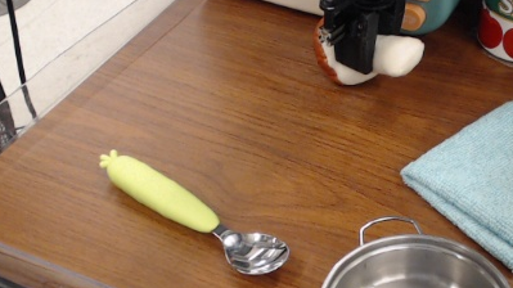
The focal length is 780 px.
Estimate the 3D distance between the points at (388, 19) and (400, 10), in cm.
1.1
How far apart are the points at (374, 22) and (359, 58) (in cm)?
2.7
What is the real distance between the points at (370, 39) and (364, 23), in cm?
1.8
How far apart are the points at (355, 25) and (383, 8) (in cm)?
4.3
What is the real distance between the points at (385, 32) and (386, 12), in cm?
1.6
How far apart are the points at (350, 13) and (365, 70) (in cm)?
4.6
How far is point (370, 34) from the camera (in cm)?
50.6
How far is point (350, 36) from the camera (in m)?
0.51
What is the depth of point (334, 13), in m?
0.47
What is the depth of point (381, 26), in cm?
54.2
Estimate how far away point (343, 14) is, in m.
0.50
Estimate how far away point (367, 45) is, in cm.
50.9
